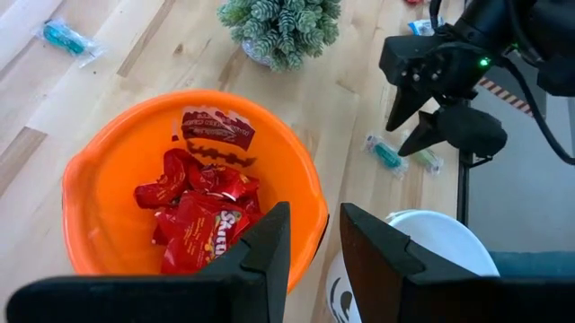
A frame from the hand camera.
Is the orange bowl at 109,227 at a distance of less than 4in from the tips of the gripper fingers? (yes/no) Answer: No.
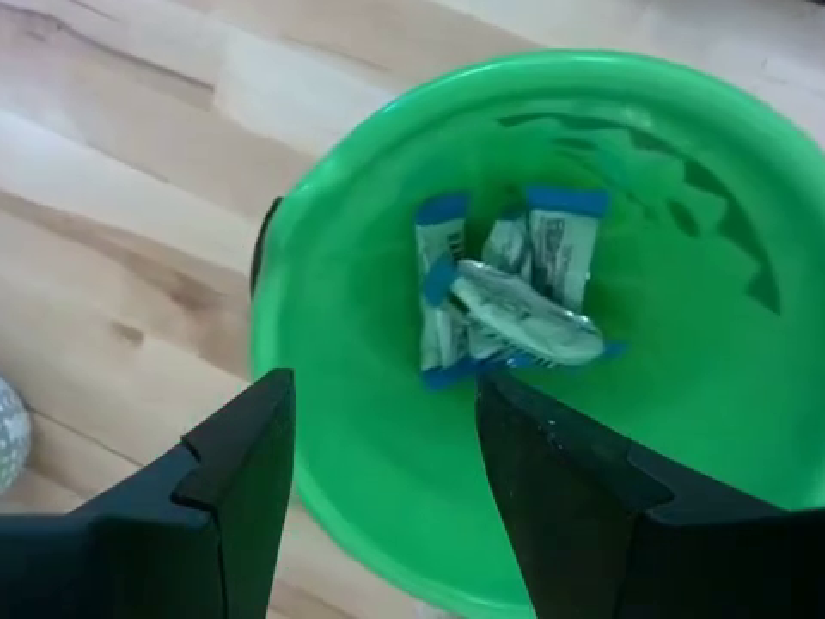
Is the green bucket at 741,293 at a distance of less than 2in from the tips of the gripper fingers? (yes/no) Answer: No.
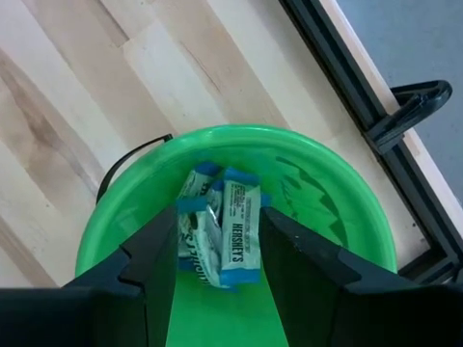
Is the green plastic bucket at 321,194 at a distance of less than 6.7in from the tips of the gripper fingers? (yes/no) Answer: Yes.
